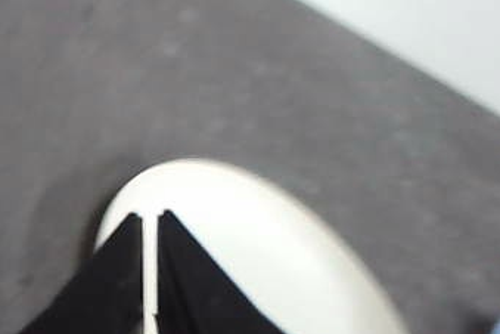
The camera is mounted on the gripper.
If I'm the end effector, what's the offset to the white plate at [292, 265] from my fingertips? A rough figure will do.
About 8 cm right, 18 cm down and 24 cm forward.

